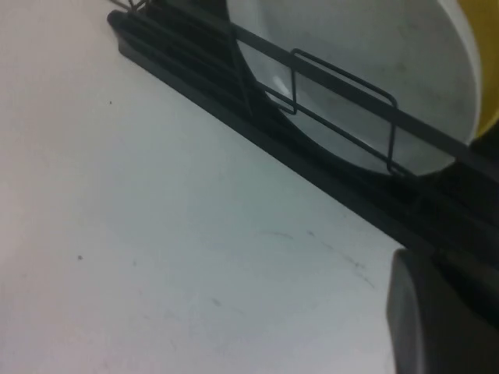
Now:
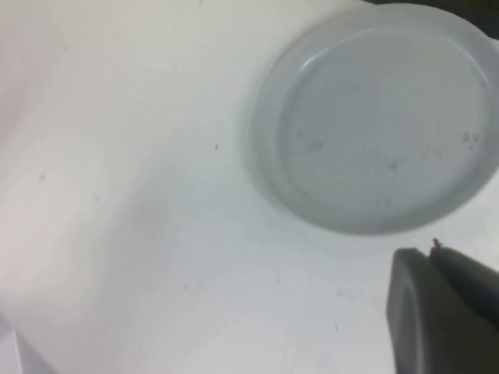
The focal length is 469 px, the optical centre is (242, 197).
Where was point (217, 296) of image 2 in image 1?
out of view
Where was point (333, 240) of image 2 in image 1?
out of view
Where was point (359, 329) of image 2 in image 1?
out of view
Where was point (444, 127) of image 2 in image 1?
[310, 302]
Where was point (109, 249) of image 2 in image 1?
out of view
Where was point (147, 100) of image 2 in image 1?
[28, 191]
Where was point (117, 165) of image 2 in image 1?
out of view
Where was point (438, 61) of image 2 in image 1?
[317, 234]
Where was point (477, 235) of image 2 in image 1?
out of view
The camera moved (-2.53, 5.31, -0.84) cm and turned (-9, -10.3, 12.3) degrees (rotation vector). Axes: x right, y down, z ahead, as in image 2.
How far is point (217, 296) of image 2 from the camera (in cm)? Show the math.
Same point in image 1: out of view, so can't triangulate
Estimated depth ~ 36.7 cm
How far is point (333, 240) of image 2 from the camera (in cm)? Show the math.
Same point in image 1: out of view, so can't triangulate
Estimated depth ~ 34.1 cm
